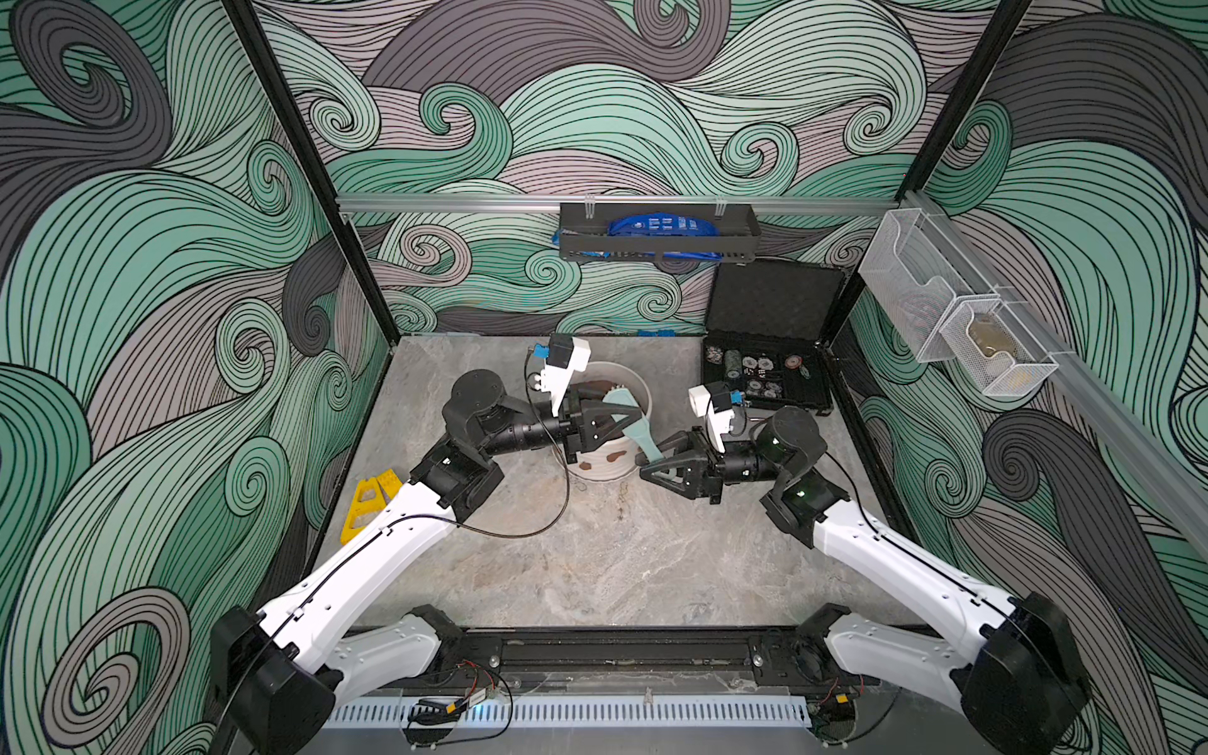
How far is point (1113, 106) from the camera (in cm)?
58.9
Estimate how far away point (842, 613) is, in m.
0.661
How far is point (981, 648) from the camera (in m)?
0.416
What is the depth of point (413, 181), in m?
0.958
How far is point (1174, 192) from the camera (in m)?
0.531
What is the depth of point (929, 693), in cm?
50.4
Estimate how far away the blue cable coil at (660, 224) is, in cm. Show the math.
Edge pixels: (606, 224), (714, 224)
Physical span ~ 22.5 cm
Apparent span = 714 - 606 = 108 px
Focal length ~ 460 px
Distance = focal length * physical span / apparent span = 460 * 22.5 / 108 = 95.8 cm
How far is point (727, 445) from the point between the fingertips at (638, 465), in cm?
12.0
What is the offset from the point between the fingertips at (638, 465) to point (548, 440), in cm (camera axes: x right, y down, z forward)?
-11.5, -4.3, -6.4
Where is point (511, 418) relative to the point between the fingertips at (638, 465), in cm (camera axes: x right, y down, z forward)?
-15.6, -7.1, -8.3
